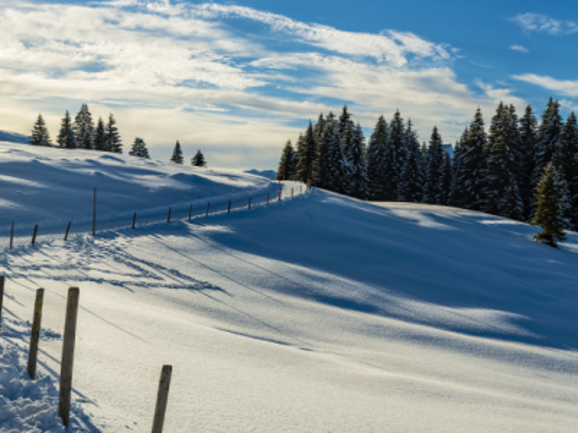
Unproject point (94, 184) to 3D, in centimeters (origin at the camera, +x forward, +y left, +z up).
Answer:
(4793, 1522, 254)

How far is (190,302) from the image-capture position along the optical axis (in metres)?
18.4

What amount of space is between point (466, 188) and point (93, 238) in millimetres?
47920

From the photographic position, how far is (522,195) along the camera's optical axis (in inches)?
2625

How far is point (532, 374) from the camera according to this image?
14375 millimetres

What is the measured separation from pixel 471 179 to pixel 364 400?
200ft

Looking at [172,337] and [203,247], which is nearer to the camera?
[172,337]

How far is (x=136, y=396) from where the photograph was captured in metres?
8.50

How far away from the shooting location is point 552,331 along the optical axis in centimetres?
2201

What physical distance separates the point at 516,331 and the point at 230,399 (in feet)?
48.8

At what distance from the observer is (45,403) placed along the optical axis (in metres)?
7.33

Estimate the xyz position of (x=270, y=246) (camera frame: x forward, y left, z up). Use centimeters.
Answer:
(3270, 101, -154)

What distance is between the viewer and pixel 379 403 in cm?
954

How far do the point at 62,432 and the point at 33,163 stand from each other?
166 feet

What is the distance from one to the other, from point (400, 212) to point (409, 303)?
28245mm

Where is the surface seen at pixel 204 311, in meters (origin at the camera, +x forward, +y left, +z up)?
(17.31, 2.38, -2.63)

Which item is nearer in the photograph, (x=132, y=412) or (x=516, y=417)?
(x=132, y=412)

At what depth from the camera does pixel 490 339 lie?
1895 centimetres

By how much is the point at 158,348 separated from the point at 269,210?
31892mm

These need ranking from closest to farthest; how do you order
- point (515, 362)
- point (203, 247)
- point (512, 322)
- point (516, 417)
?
point (516, 417) < point (515, 362) < point (512, 322) < point (203, 247)

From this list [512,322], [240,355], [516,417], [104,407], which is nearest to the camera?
[104,407]

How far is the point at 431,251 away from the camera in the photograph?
34.7 metres

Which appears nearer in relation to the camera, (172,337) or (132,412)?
(132,412)
